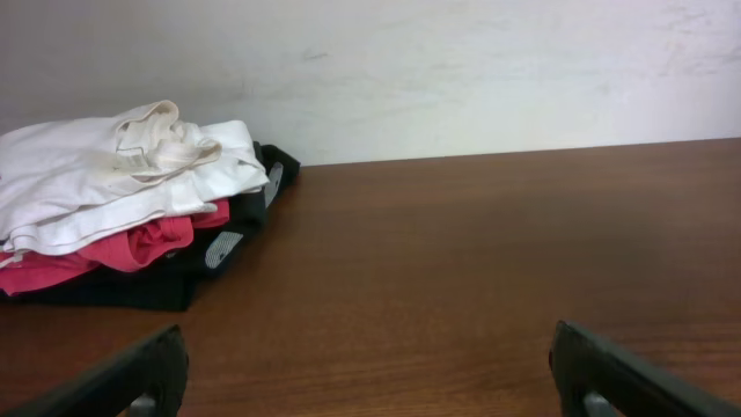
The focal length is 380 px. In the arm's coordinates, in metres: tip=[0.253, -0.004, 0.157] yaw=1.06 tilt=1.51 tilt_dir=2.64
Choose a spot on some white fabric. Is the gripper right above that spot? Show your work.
White fabric: at (227, 177)
Spot straight below the gripper: below the image
Error right in the image ~ -0.150 m
Error up in the image ~ 0.279 m
Image right, in the arm's axes = (cos(yaw), sin(yaw)) = (cos(1.06), sin(1.06)) = (0.489, 0.872)
Image up, in the arm's axes = (-sin(yaw), cos(yaw)) = (-0.872, 0.489)
Move = error right * image right + error up * image up = -0.150 * (0.489, 0.872) + 0.279 * (-0.872, 0.489) = (-0.317, 0.006) m
Goal = tip + move = (0.253, -0.004) + (-0.317, 0.006) = (-0.064, 0.002) m
Distance to move = sqrt((-0.317)**2 + 0.006**2) = 0.317 m
Lined up (within 0.02 m)? 0.317 >= 0.02, so no
